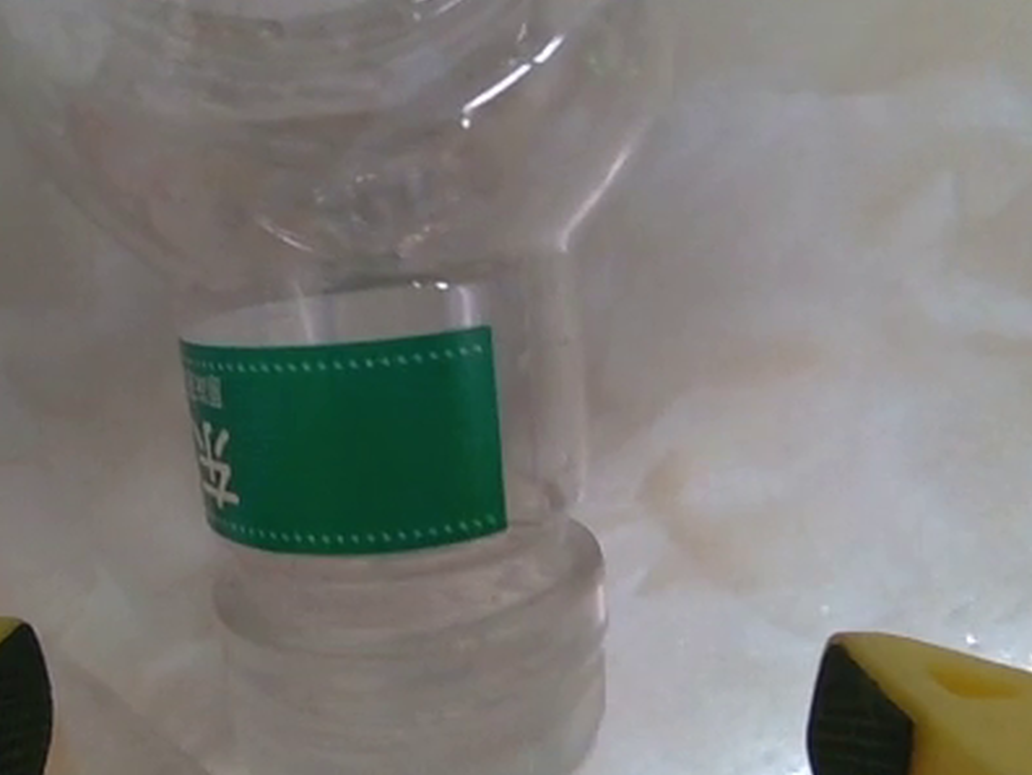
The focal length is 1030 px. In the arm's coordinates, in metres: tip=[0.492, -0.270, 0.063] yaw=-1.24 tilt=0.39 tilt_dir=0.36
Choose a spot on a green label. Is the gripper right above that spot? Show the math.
Green label: at (362, 448)
Spot straight below the gripper: (430, 675)
Gap right in the picture ≈ -0.005 m
Gap up in the picture ≈ 0.022 m
Picture right, in the arm's axes = (cos(yaw), sin(yaw)) = (cos(-1.24), sin(-1.24)) = (0.325, -0.946)
Picture up, in the arm's axes = (-sin(yaw), cos(yaw)) = (0.946, 0.325)
Move = gap right × picture right + gap up × picture up = -0.005 × (0.325, -0.946) + 0.022 × (0.946, 0.325) = (0.019, 0.012) m
Goal = tip + move = (0.492, -0.270) + (0.019, 0.012) = (0.511, -0.258) m
Distance to move = √(0.019² + 0.012²) = 0.022 m
Lined up (within 0.02 m)? 0.022 ≥ 0.02, so no
